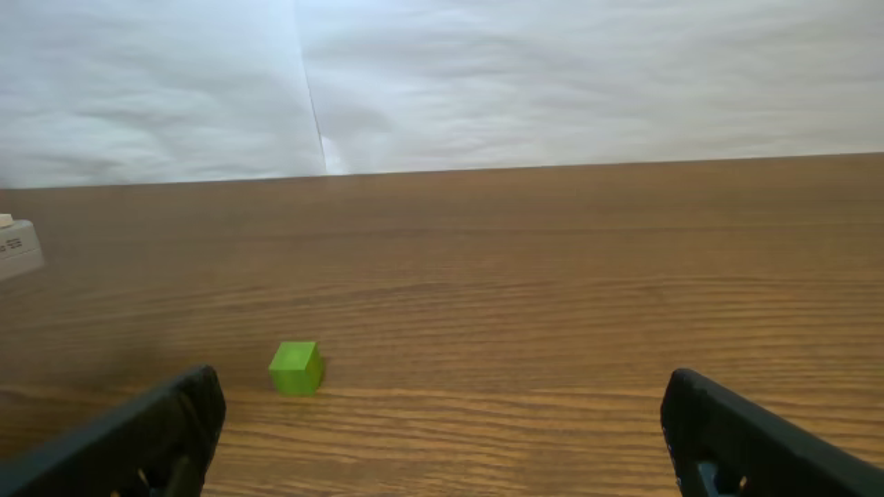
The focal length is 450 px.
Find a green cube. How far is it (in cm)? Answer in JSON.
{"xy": [296, 366], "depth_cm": 30.8}
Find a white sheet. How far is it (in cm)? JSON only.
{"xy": [155, 95], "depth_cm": 61.3}
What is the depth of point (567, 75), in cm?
55.6
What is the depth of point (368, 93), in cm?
58.7
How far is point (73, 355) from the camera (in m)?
0.371
